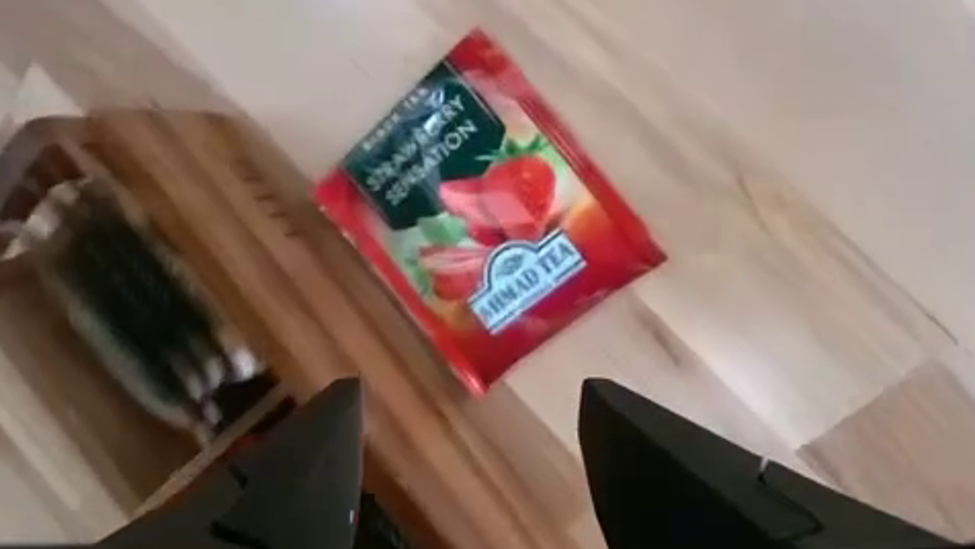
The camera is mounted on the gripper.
Q1. Before the grasp: does the strawberry tea sachet fit within a 3 centimetres grip aperture?
A1. no

